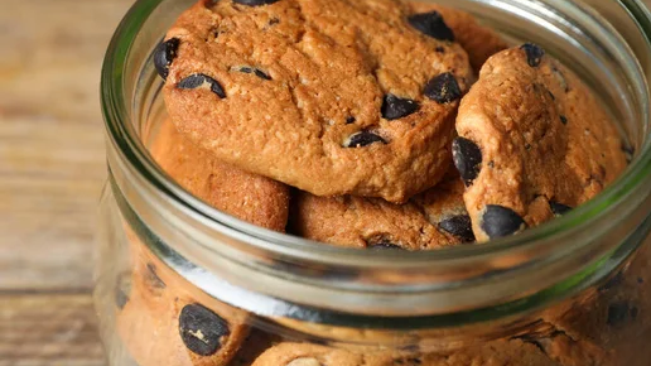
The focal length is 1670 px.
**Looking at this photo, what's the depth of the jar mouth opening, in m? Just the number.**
0.262

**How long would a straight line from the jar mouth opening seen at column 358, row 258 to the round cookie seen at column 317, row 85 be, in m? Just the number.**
0.045

